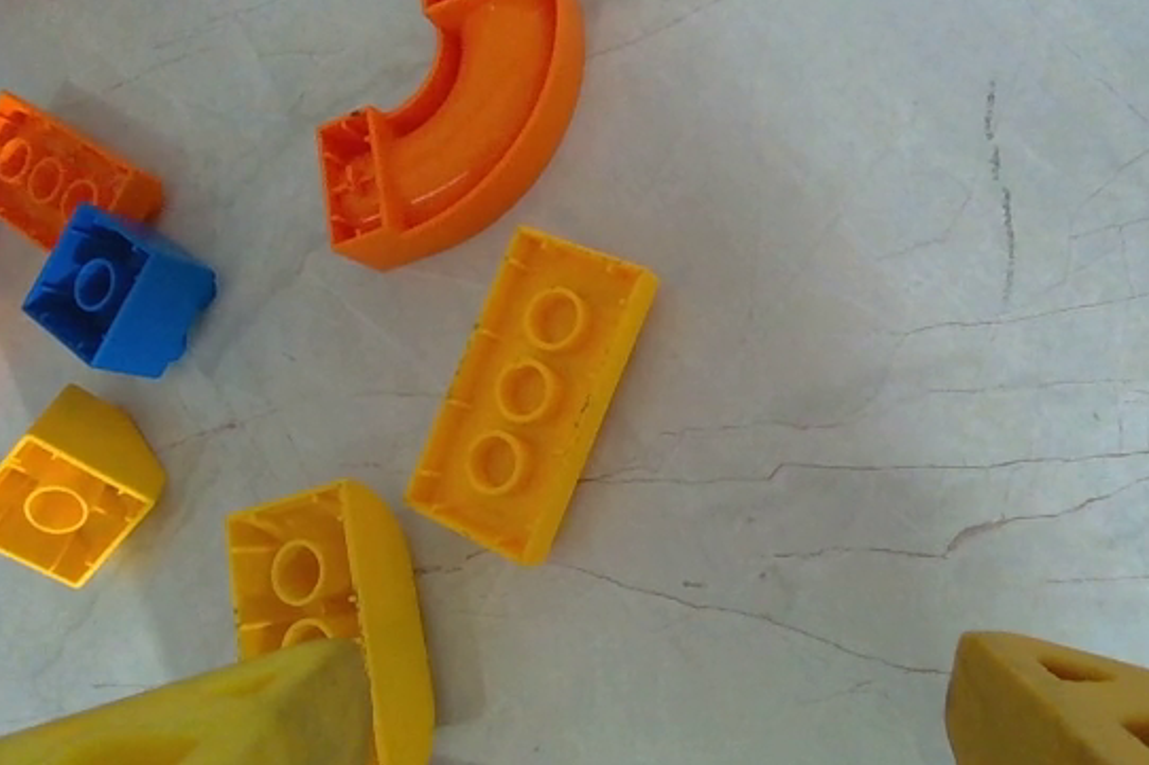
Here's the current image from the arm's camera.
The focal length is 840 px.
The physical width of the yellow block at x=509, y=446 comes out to 1.3 in.
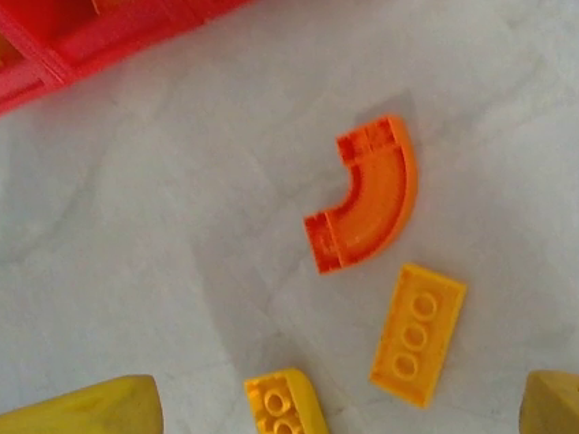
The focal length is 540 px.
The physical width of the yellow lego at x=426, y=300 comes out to 1.3 in.
